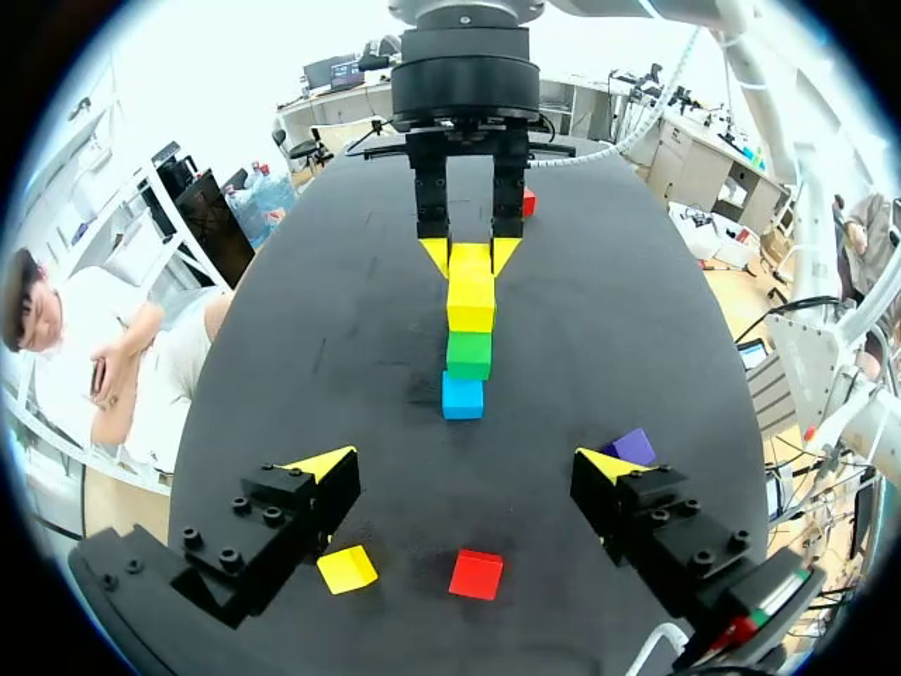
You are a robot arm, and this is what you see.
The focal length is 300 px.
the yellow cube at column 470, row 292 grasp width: 31 mm
